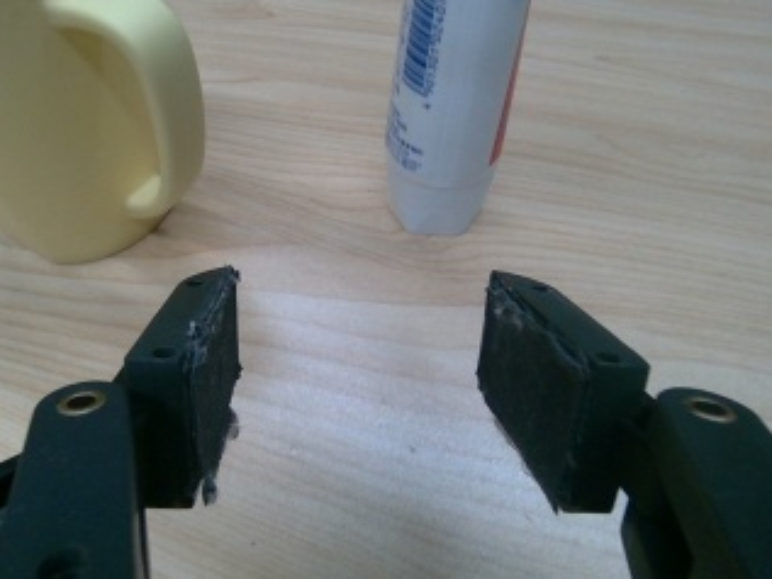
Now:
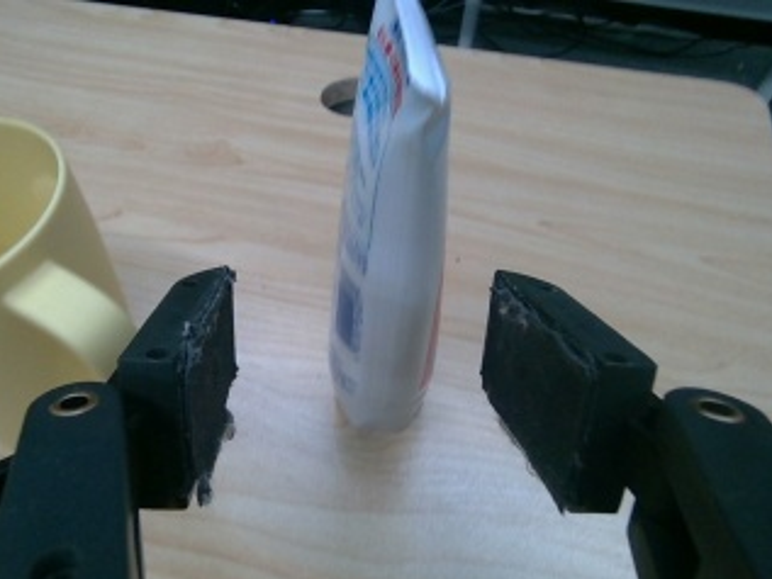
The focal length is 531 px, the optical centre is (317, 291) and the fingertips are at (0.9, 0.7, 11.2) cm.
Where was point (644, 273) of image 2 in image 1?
[713, 97]
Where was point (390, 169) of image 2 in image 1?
out of view
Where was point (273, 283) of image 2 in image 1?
[315, 114]
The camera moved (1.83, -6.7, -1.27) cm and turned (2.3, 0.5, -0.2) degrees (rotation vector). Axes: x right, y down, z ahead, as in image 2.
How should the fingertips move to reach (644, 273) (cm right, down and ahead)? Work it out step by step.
Same point in image 1: (713, 97)
Lens distortion: small
With the camera's turn undone = (713, 97) rotated by (-2.3, -0.5, 0.2) degrees = (701, 123)
Shift in y = 123 - 273 = -150 px
Pixels from centre = 123 - 291 = -168 px
Depth = (focal length * move down - pixels from centre * move ahead) / shift = (531 * (-6.7) - (-168) * (-1.27)) / (-150) = (-3557.7 - 213.36) / (-150) = -3771.06 / (-150) = 25.1 cm
Right of the camera: about 15.6 cm
Down from the camera: about -0.8 cm
From the fingertips = (right, down, depth) - fingertips = (15.6, -0.8, 25.1) - (0.9, 0.7, 11.2) = (14.7, -1.5, 13.9) cm
Between the fingers? no
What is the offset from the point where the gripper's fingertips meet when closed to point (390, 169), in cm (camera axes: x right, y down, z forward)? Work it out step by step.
Same point in image 1: out of view, so can't triangulate
Depth: about 11.0 cm
Right of the camera = (x - centre x) * depth / focal length = (390 - 317) * 11.0 / 531 = 1.5 cm
Down from the camera = (y - centre y) * depth / focal length = (169 - 291) * 11.0 / 531 = -2.5 cm
From the fingertips = (right, down, depth) - fingertips = (1.5, -2.5, 11.0) - (0.9, 0.7, 11.2) = (0.6, -3.2, -0.2) cm
Between the fingers? no
